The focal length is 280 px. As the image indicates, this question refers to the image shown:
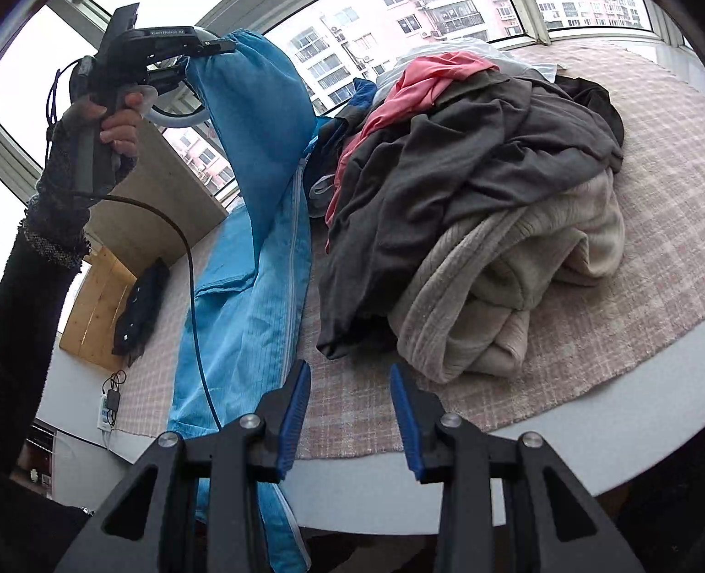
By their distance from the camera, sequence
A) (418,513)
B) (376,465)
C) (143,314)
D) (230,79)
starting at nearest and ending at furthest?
1. (418,513)
2. (376,465)
3. (230,79)
4. (143,314)

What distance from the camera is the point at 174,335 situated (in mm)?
522

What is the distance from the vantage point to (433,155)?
0.175m

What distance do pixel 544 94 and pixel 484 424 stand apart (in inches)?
11.38

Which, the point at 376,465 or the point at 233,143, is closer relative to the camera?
the point at 376,465

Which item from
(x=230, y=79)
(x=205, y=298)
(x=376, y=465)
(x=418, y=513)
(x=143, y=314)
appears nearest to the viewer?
(x=418, y=513)

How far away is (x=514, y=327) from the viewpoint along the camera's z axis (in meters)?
0.170

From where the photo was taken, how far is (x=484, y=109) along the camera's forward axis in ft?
0.521

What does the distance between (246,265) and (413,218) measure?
1.128ft

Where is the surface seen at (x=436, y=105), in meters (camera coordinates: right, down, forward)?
(0.066, -0.142, 0.182)

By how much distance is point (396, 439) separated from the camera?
0.198 meters

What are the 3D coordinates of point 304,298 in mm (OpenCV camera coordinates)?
(-58, 14, 337)

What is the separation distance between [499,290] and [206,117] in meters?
0.636

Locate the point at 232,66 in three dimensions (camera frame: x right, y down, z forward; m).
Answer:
(-0.140, -0.260, 0.234)

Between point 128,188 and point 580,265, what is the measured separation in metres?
0.982

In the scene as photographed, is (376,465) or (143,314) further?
(143,314)

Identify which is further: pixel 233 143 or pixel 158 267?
pixel 158 267

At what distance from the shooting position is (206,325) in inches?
16.90

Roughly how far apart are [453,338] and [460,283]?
4.1 cm

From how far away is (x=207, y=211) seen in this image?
672mm

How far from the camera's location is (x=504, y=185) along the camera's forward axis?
145 mm

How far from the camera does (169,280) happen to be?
74.2cm

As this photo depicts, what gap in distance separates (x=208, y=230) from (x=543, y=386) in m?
0.810
